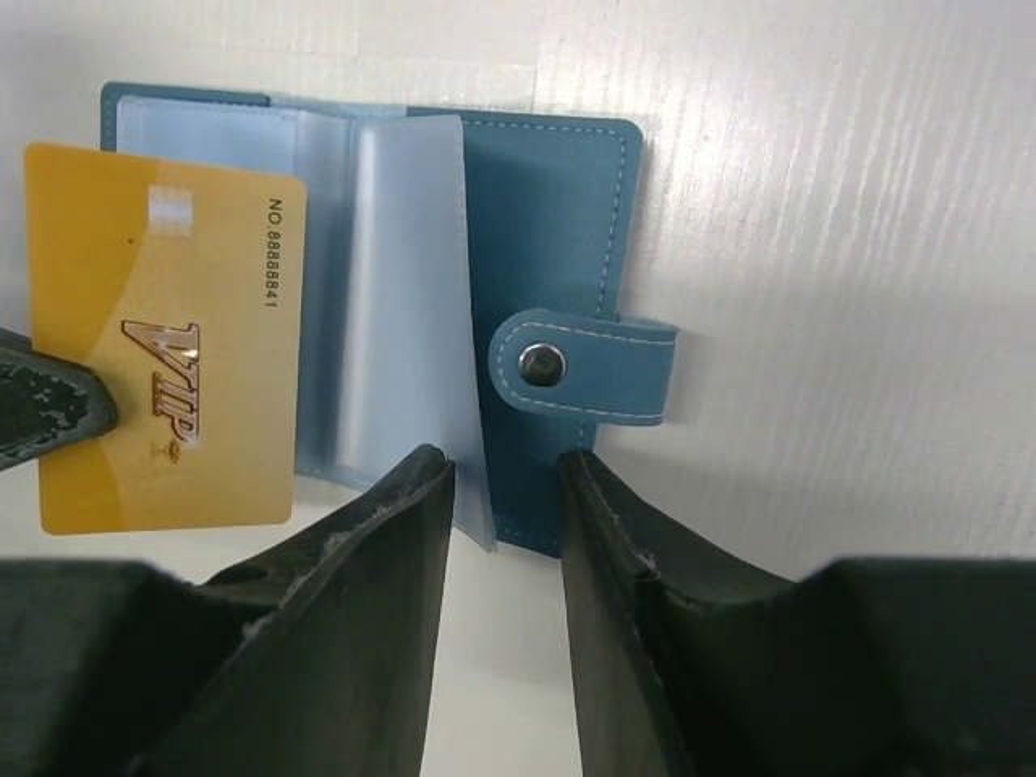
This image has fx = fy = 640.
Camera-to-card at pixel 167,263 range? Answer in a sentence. From the viewpoint of this photo, the card at pixel 167,263 is 128 mm away.
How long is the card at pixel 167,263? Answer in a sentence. The real-world length of the card at pixel 167,263 comes to approximately 80 mm.
